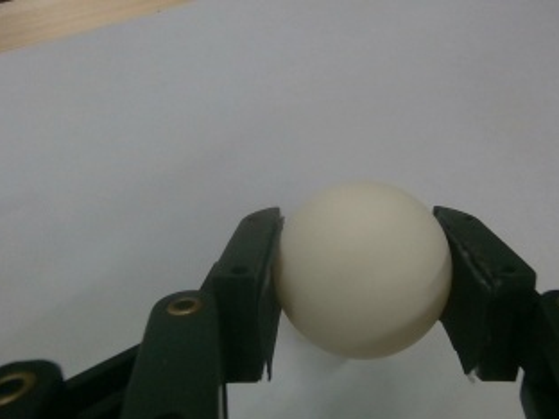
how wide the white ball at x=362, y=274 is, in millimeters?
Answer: 34 mm
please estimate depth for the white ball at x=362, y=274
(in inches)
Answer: 2.7 in.
